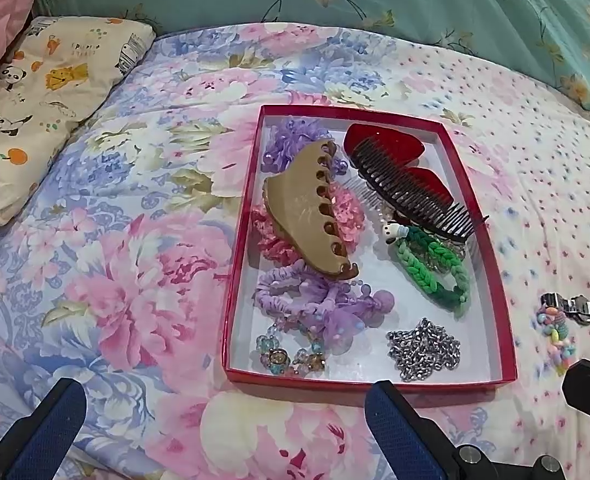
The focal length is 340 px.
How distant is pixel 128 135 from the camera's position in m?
0.367

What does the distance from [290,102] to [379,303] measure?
0.283 meters

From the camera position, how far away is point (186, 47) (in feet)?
1.596

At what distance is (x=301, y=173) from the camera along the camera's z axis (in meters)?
0.255

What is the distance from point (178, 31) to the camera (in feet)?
1.635

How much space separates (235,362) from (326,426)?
0.075 meters

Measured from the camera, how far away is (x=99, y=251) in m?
0.263

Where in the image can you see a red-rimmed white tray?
(477, 341)

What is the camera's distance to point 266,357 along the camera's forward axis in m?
0.217

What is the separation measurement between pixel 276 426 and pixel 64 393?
0.142 metres

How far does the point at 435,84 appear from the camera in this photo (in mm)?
465

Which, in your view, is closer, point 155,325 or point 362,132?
point 155,325

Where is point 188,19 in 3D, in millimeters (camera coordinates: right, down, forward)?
(-159, -396, 482)

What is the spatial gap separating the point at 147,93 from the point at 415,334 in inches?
18.22

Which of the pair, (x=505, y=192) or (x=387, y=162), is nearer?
(x=387, y=162)

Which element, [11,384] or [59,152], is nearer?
[11,384]

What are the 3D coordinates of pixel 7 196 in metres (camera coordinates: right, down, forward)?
(-0.305, -0.061, 0.266)

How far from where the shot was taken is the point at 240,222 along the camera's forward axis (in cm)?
25.4
